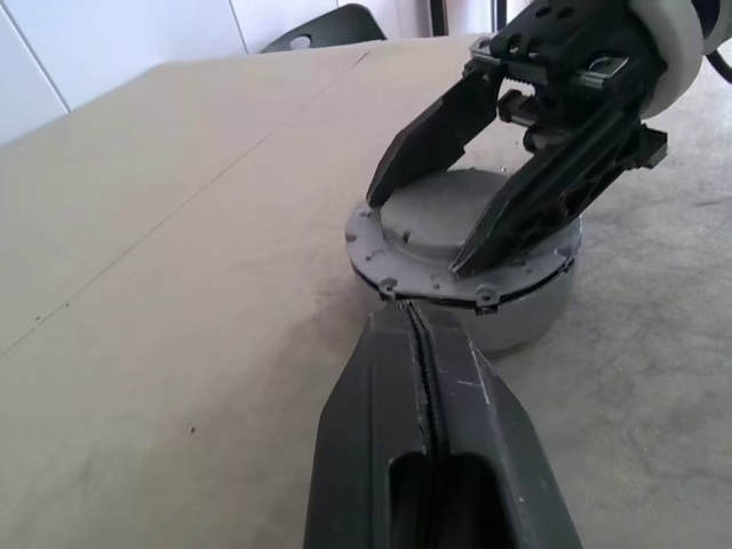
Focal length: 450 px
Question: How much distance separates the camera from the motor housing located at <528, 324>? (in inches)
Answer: Approximately 6.2 inches

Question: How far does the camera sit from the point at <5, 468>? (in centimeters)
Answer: Approximately 18.1 centimeters

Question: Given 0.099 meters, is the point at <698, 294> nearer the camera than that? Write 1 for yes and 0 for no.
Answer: 0

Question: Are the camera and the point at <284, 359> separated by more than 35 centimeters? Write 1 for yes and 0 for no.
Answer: 0

